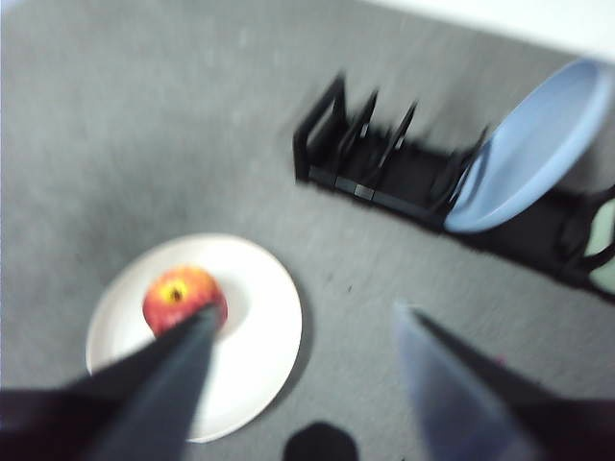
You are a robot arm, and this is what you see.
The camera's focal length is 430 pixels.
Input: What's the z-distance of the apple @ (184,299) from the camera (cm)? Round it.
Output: 38cm
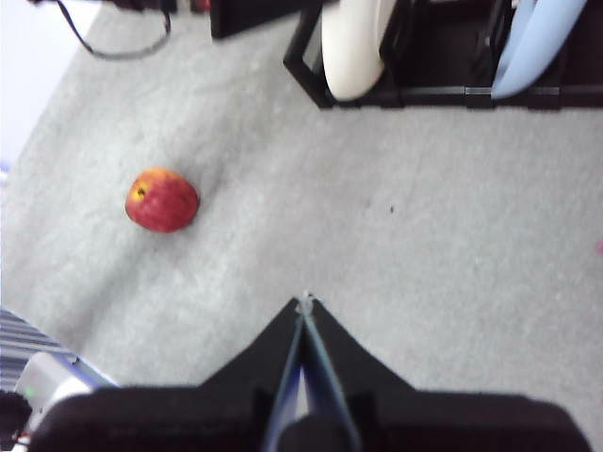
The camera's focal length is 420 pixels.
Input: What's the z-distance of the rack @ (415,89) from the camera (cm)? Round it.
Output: 40cm
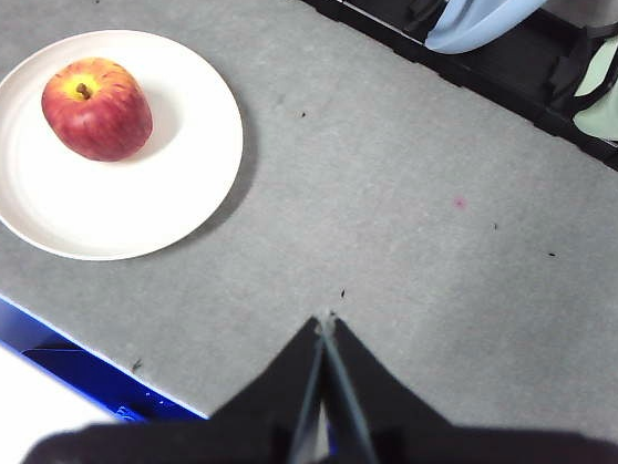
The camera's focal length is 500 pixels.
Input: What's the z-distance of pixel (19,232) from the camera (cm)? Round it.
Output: 38cm
